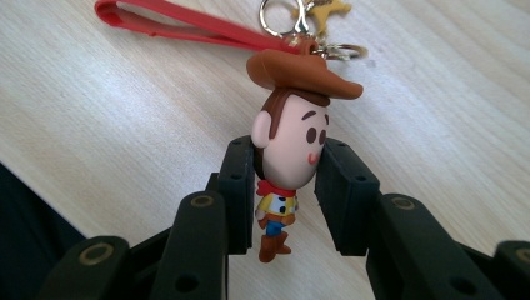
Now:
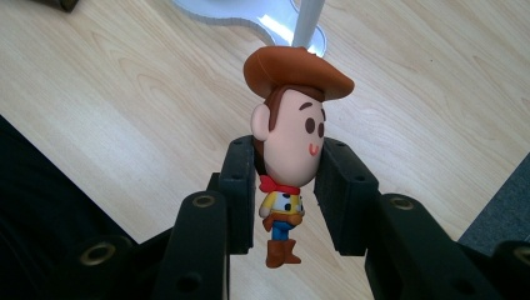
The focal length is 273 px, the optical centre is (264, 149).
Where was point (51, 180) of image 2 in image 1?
out of view
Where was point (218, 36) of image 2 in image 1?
out of view
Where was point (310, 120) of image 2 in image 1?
moved
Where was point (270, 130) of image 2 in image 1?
moved
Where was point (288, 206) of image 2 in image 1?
moved
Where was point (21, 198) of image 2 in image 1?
out of view
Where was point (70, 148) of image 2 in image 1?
out of view
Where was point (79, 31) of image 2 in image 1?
out of view
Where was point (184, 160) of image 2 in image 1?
[151, 56]
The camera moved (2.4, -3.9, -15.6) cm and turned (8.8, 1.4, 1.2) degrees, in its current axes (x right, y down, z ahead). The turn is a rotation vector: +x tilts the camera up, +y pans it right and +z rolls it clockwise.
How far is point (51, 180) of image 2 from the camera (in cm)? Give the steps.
Same point in image 1: out of view, so can't triangulate
Estimated depth: about 35.2 cm
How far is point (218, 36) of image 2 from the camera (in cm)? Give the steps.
Same point in image 1: out of view, so can't triangulate
Estimated depth: about 32.2 cm
